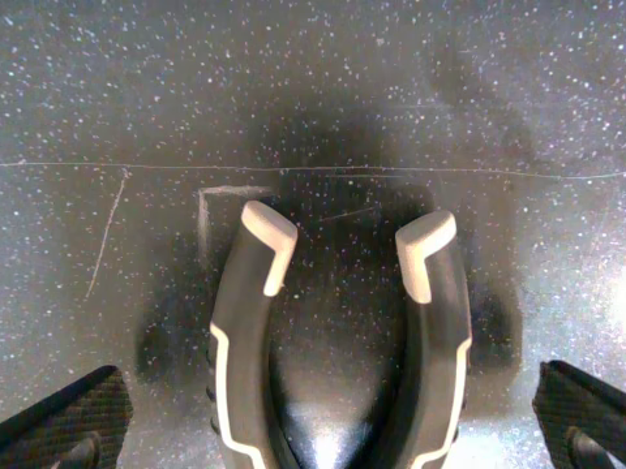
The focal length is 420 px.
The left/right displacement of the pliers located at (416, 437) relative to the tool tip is 2.1 centimetres right.
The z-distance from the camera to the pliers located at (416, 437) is 9.2 centimetres.
